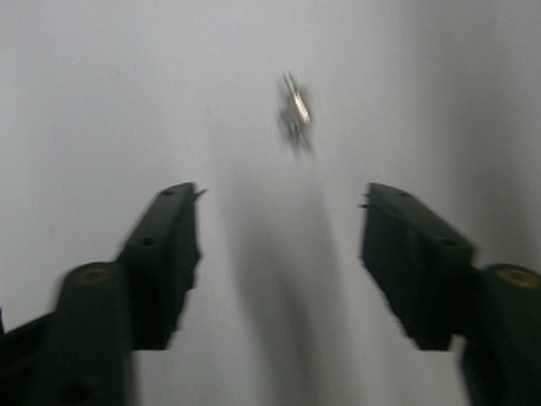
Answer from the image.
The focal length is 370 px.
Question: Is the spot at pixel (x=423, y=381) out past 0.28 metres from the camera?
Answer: nope

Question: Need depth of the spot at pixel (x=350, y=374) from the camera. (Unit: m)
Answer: 0.129 metres

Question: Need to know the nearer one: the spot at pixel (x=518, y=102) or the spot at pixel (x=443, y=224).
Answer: the spot at pixel (x=443, y=224)

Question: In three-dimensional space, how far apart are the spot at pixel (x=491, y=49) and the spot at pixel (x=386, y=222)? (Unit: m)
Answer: 0.086 metres

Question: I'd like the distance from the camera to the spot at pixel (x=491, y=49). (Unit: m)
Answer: 0.131 metres

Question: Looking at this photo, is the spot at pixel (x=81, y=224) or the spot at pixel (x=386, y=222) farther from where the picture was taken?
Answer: the spot at pixel (x=81, y=224)

